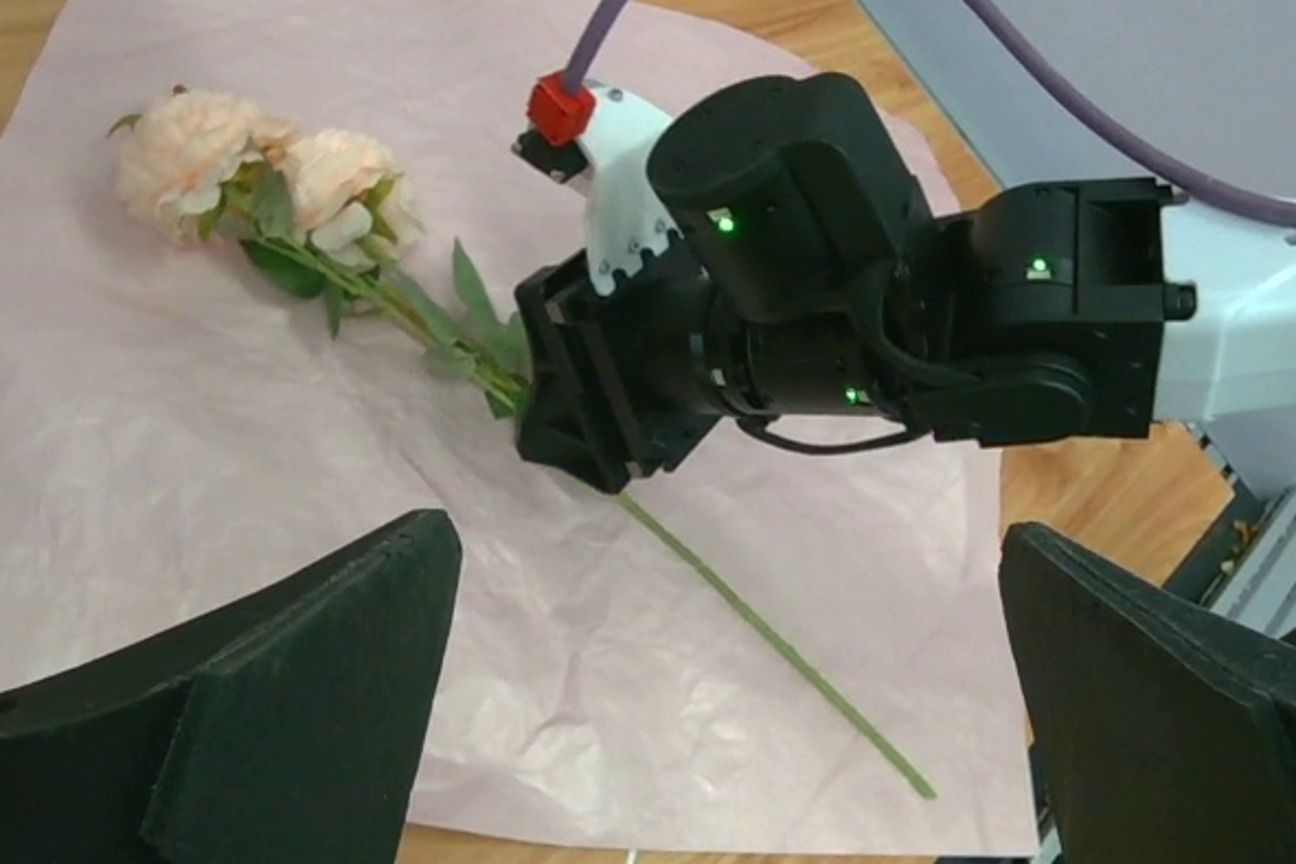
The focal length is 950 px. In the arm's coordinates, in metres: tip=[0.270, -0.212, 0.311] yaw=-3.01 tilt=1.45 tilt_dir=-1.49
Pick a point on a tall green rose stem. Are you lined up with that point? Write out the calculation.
Tall green rose stem: at (468, 343)
Spot straight below the gripper: (412, 808)
Gap right in the image: about -0.017 m, ignoring height (the point only appears right of the landing spot because of the viewpoint)
Gap up in the image: about 0.217 m
Image right, in the arm's axes = (cos(yaw), sin(yaw)) = (cos(-3.01), sin(-3.01)) = (-0.991, -0.131)
Image up, in the arm's axes = (-sin(yaw), cos(yaw)) = (0.131, -0.991)
Move = gap right * image right + gap up * image up = -0.017 * (-0.991, -0.131) + 0.217 * (0.131, -0.991) = (0.045, -0.213) m
Goal = tip + move = (0.270, -0.212) + (0.045, -0.213) = (0.315, -0.425) m
Distance to move = sqrt(0.045^2 + (-0.213)^2) = 0.218 m
Lined up (within 0.02 m)? 0.218 >= 0.02, so no
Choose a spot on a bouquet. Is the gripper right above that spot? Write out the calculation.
Bouquet: at (229, 178)
Spot straight below the gripper: (412, 808)
Gap right in the image: about -0.133 m
Gap up in the image: about 0.225 m
Image right, in the arm's axes = (cos(yaw), sin(yaw)) = (cos(-3.01), sin(-3.01)) = (-0.991, -0.131)
Image up, in the arm's axes = (-sin(yaw), cos(yaw)) = (0.131, -0.991)
Move = gap right * image right + gap up * image up = -0.133 * (-0.991, -0.131) + 0.225 * (0.131, -0.991) = (0.161, -0.206) m
Goal = tip + move = (0.270, -0.212) + (0.161, -0.206) = (0.431, -0.418) m
Distance to move = sqrt(0.161^2 + (-0.206)^2) = 0.261 m
Lined up (within 0.02 m)? 0.261 >= 0.02, so no
